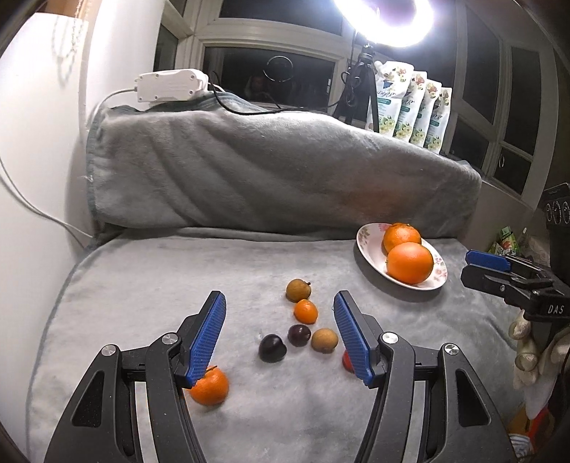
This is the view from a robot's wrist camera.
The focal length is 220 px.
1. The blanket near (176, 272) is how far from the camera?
0.264 m
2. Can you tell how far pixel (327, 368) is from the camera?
0.189 m
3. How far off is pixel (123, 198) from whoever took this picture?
0.263 m
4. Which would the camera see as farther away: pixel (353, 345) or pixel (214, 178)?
pixel (214, 178)
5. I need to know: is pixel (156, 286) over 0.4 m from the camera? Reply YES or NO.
NO
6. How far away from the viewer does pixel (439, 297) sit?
0.288 m
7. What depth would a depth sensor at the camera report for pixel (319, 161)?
0.298 m
